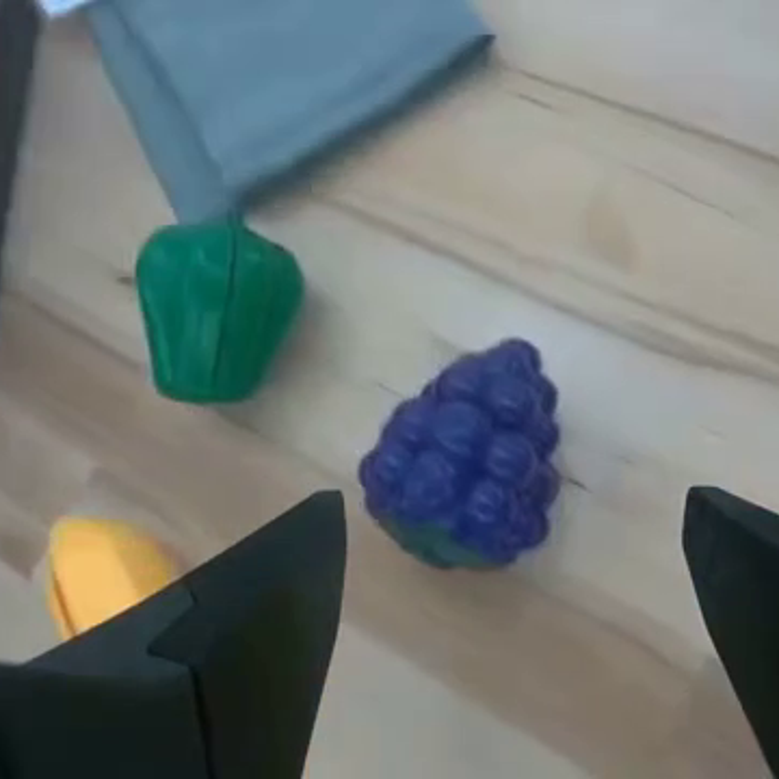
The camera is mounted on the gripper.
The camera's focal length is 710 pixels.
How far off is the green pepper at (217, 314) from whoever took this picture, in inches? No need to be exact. 8 in
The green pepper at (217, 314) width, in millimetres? 44 mm
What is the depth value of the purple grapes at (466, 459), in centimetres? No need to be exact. 16 cm
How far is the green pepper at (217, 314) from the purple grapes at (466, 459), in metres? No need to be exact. 0.08 m
